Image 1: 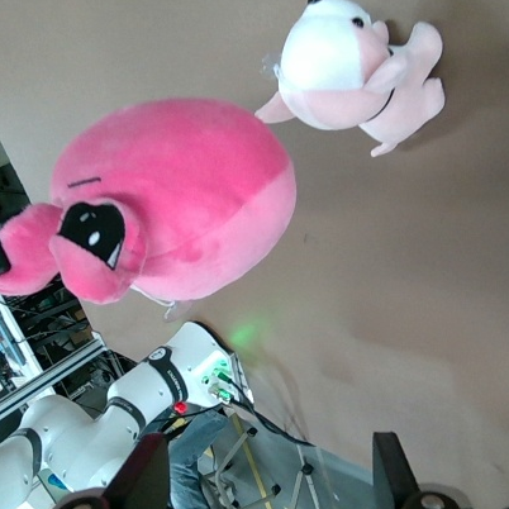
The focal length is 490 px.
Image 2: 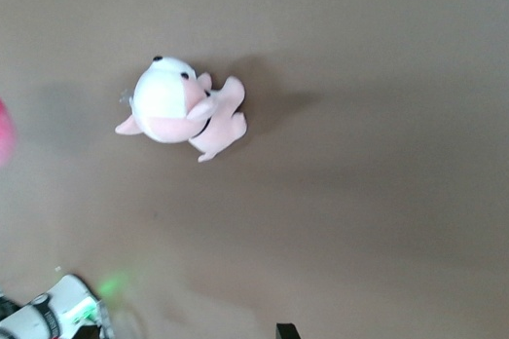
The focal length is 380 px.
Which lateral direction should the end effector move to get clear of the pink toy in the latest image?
right
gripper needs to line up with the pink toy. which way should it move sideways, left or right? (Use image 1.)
right
